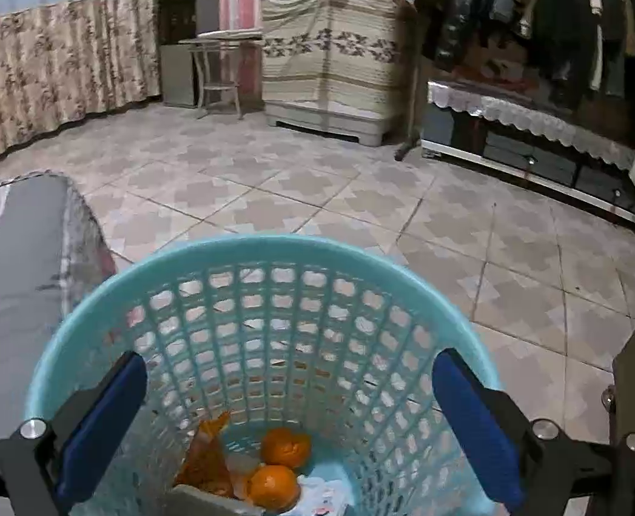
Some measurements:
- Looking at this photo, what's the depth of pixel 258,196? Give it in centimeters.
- 139.8 cm
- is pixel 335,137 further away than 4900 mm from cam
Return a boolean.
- false
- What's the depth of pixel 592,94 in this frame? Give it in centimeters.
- 122.6 cm
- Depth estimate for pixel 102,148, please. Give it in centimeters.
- 182.3 cm
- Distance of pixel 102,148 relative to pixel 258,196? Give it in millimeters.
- 1157 mm
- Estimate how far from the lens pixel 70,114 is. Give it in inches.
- 83.0 in
